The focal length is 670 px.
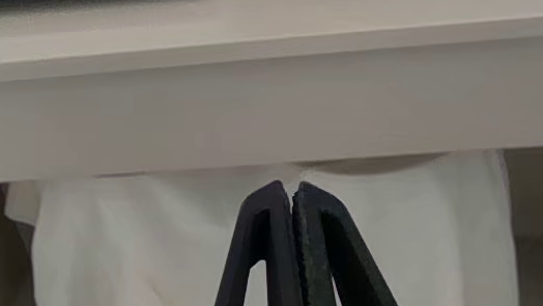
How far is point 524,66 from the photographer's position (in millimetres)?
470

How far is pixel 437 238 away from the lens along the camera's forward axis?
2.201 feet

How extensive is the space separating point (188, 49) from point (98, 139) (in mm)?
103

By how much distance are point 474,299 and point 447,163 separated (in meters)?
0.17

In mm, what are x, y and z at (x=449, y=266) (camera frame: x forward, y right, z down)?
(680, 177, 114)

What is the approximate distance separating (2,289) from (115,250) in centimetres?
33.9

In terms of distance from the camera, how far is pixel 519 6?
18.20 inches

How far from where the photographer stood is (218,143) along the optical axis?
0.50 metres

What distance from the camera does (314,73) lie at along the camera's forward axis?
1.536 ft

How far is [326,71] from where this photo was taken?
0.47 m

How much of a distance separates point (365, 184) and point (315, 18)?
21.4cm

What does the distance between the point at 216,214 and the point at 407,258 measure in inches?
7.87

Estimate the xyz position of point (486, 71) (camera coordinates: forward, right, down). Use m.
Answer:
(0.471, 0.143, -0.054)

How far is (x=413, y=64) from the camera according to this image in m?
0.47

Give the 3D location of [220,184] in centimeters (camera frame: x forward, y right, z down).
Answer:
(65.9, -5.1, 3.1)

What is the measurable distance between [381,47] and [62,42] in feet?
0.72

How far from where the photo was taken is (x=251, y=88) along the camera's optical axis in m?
0.47

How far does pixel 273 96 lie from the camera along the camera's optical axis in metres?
0.48
